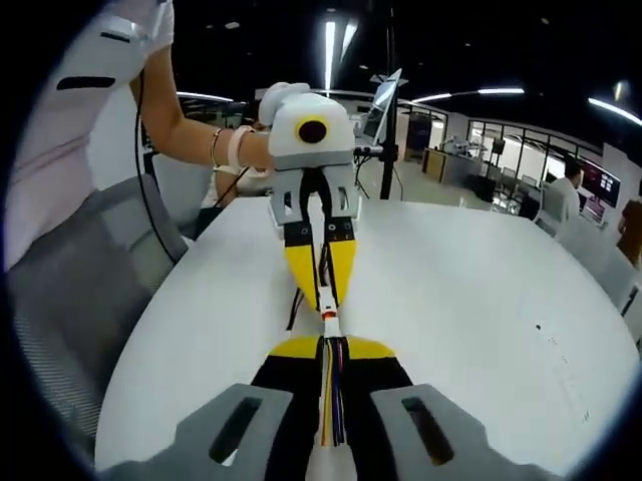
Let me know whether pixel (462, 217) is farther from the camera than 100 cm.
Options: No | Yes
No
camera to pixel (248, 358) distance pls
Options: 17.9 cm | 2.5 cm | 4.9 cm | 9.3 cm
17.9 cm
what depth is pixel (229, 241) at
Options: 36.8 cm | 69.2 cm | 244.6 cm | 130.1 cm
36.8 cm
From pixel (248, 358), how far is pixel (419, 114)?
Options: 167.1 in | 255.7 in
255.7 in
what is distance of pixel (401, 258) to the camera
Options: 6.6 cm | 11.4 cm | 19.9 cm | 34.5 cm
34.5 cm
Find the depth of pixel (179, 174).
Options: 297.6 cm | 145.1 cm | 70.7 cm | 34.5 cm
70.7 cm
